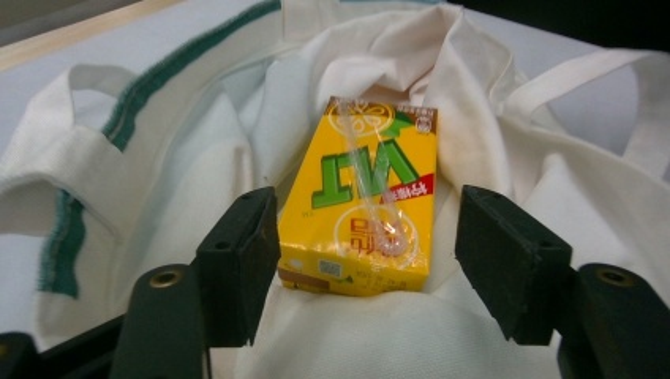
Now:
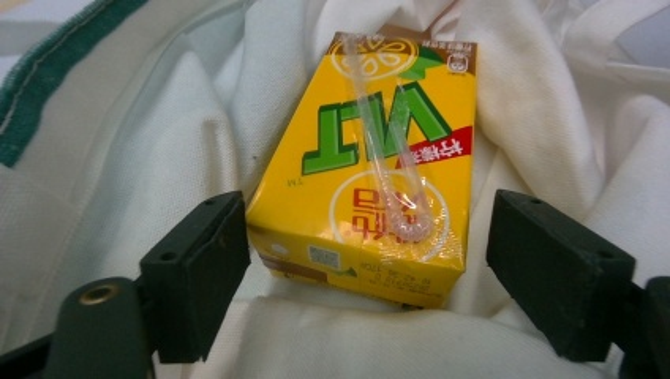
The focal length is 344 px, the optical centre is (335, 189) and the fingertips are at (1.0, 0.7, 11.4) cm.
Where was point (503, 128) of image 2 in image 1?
[454, 170]
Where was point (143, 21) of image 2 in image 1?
[197, 68]
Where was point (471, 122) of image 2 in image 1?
[433, 169]
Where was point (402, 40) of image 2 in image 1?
[382, 105]
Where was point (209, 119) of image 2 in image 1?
[239, 146]
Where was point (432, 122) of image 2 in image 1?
[405, 169]
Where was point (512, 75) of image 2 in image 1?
[462, 132]
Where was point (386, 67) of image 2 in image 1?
[370, 126]
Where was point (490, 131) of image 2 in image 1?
[446, 172]
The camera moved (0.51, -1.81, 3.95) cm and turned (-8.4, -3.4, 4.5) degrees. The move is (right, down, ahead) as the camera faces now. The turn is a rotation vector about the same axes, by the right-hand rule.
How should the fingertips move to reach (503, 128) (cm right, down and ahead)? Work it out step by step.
In image 1: (454, 170)
Lens distortion: small
Without the rotation = (454, 170) rotated by (8.4, 3.4, -4.5) degrees = (476, 107)
Shift in x = 476 - 503 = -27 px
Pixels from centre = 476 - 335 = 141 px
Depth = (focal length · move right - pixels from centre · move ahead) / shift = (344 · 0.51 - 141 · 3.95) / (-27) = (175.44 - 556.95) / (-27) = -381.51 / (-27) = 14.1 cm
Right of the camera = (x - centre x) · depth / focal length = (503 - 335) · 14.1 / 344 = 6.9 cm
Down from the camera = (y - centre y) · depth / focal length = (128 - 189) · 14.1 / 344 = -2.5 cm
From the fingertips = (right, down, depth) - fingertips = (6.9, -2.5, 14.1) - (1.0, 0.7, 11.4) = (5.9, -3.2, 2.7) cm
Between the fingers? no
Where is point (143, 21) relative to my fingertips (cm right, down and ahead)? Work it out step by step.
In image 1: (197, 68)
Lens distortion: small
Without the rotation = (197, 68) rotated by (8.4, 3.4, -4.5) degrees = (201, 23)
Shift in x = 201 - 143 = 58 px
Pixels from centre = 201 - 335 = -134 px
Depth = (focal length · move right - pixels from centre · move ahead) / shift = (344 · 0.51 - (-134) · 3.95) / 58 = (175.44 - (-529.3)) / 58 = 704.74 / 58 = 12.2 cm
Right of the camera = (x - centre x) · depth / focal length = (143 - 335) · 12.2 / 344 = -6.8 cm
Down from the camera = (y - centre y) · depth / focal length = (21 - 189) · 12.2 / 344 = -6.0 cm
From the fingertips = (right, down, depth) - fingertips = (-6.8, -6.0, 12.2) - (1.0, 0.7, 11.4) = (-7.8, -6.7, 0.8) cm
Between the fingers? no
